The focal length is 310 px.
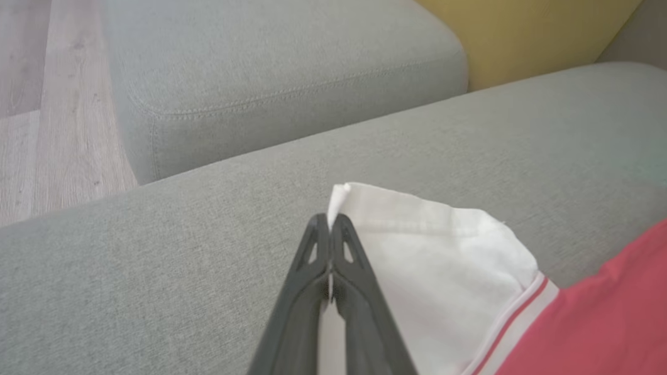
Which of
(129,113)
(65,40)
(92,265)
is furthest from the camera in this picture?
(65,40)

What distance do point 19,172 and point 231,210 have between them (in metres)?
0.81

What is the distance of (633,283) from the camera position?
0.658 ft

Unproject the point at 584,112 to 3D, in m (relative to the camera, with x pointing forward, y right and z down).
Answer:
(0.357, 0.293, -0.089)

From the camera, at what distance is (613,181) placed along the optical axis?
0.905 ft

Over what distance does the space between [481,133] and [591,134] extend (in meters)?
0.13

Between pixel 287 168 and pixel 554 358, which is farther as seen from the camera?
pixel 287 168

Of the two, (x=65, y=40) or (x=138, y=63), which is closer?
(x=138, y=63)

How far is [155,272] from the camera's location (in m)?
0.20

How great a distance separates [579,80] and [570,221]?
0.29 meters

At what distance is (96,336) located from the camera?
0.17m

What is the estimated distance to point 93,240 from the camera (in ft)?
0.70

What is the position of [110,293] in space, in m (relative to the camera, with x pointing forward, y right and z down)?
(0.187, -0.141, 0.067)

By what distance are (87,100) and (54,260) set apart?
89.5cm

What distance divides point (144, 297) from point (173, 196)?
3.39 inches

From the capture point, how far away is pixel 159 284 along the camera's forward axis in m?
0.19

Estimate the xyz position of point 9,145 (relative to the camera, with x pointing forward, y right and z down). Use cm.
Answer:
(73.5, -82.4, -10.9)

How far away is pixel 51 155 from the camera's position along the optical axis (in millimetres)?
729

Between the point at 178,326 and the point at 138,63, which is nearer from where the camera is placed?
the point at 178,326

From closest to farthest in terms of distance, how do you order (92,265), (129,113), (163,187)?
(92,265), (163,187), (129,113)

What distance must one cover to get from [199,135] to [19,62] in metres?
1.10

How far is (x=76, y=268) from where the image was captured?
19.8 centimetres

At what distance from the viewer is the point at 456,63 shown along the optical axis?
530 millimetres
